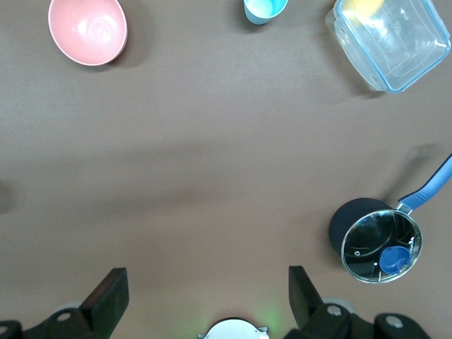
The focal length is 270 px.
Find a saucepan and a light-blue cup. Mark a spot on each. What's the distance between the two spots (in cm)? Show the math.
Saucepan: pixel (376, 236), depth ≈ 60.9 cm
Light-blue cup: pixel (259, 10), depth ≈ 52.0 cm
Difference across the image ≈ 53.0 cm
Depth difference = 60.9 - 52.0 = 8.9 cm
Straight-line distance = √(difference across the image² + depth difference²) = √(53.0² + 8.9²) = 53.7 cm
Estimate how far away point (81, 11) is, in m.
0.514
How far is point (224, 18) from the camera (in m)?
0.531
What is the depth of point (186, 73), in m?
0.555
